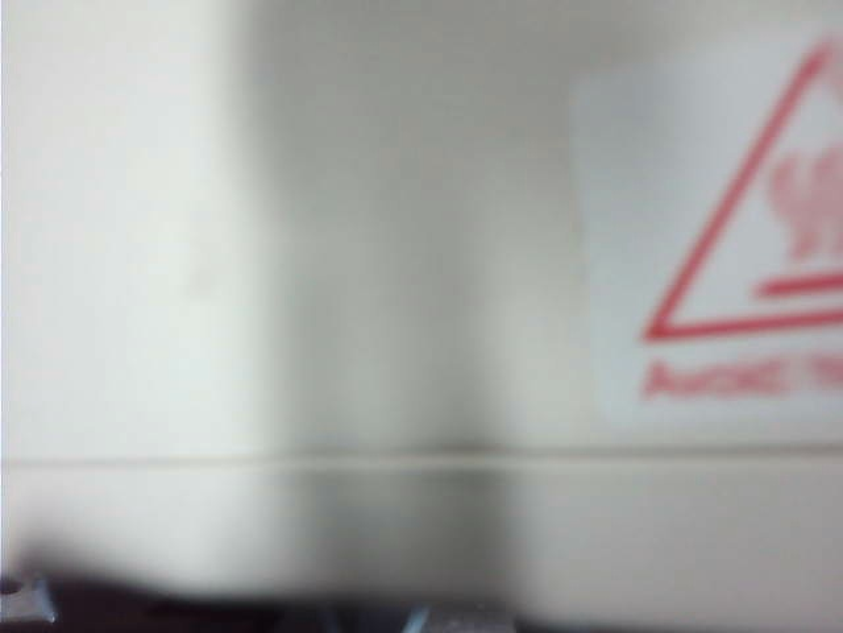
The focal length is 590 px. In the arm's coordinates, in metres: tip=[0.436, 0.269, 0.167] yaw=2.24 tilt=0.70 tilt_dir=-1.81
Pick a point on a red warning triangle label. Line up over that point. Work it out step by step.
Red warning triangle label: pixel (751, 252)
Where the gripper would land: (436, 457)
Offset right in the image ~ 0.058 m
Offset up in the image ~ 0.025 m
Image right, in the arm's axes = (cos(yaw), sin(yaw)) = (cos(2.24), sin(2.24)) = (-0.620, 0.784)
Image up, in the arm's axes = (-sin(yaw), cos(yaw)) = (-0.784, -0.620)
Move = offset right * image right + offset up * image up = 0.058 * (-0.620, 0.784) + 0.025 * (-0.784, -0.620) = (-0.056, 0.030) m
New position = tip + move = (0.436, 0.269) + (-0.056, 0.030) = (0.380, 0.299) m
Length of the move = sqrt((-0.056)**2 + 0.030**2) = 0.064 m
Lined up before moving (within 0.02 m)? 0.064 >= 0.02, so no
